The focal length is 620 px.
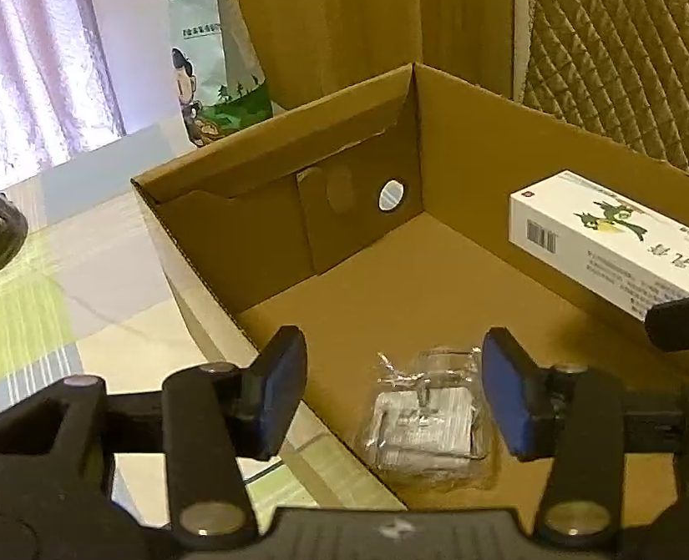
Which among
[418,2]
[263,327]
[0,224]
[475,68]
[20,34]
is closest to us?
[263,327]

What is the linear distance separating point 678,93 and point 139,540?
0.775 metres

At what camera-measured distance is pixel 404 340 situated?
397mm

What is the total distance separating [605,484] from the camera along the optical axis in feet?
0.222

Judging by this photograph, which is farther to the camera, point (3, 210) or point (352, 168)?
point (3, 210)

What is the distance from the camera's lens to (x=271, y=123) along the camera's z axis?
0.369m

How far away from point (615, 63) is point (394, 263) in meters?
0.491

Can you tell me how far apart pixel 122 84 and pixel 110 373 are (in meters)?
1.110

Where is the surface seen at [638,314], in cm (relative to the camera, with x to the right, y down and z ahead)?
(11.3, 1.6, 22.4)

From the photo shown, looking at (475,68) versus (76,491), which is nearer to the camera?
(76,491)

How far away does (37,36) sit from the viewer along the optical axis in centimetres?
123.2

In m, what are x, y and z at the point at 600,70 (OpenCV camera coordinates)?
(0.339, -0.273, 0.745)

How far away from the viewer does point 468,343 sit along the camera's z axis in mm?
388

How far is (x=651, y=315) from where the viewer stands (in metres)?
0.207

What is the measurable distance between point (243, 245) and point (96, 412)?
317 millimetres

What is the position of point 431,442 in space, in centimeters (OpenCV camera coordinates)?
(4.3, 8.5, 31.3)

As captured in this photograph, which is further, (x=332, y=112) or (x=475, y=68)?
(x=475, y=68)

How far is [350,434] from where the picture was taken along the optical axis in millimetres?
348

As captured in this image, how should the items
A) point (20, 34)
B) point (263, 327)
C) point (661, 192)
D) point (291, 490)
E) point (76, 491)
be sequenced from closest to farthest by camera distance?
point (76, 491), point (661, 192), point (291, 490), point (263, 327), point (20, 34)

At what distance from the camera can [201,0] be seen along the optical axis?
0.460 metres

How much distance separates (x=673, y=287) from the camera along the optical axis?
20.4 centimetres

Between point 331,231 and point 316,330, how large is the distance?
73 mm

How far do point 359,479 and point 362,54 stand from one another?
0.706 metres
